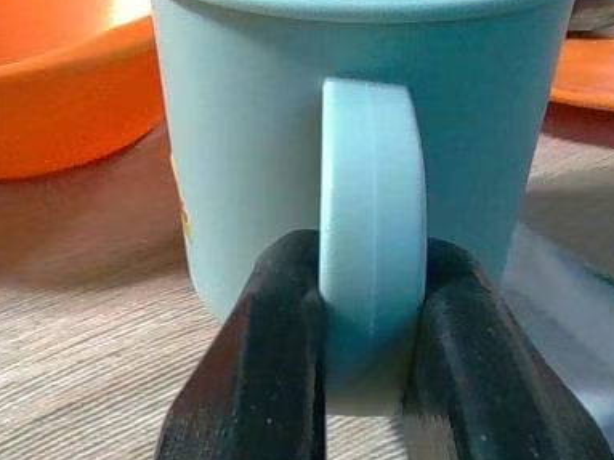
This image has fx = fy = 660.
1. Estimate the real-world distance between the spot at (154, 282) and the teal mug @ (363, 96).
It's about 4 inches.
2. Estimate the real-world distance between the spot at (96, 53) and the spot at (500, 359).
It's about 5 inches.
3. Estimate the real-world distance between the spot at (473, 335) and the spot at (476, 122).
It's about 2 inches.
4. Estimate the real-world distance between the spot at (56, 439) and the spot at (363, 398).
It's about 3 inches.
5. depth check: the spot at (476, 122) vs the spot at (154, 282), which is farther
My answer is the spot at (154, 282).
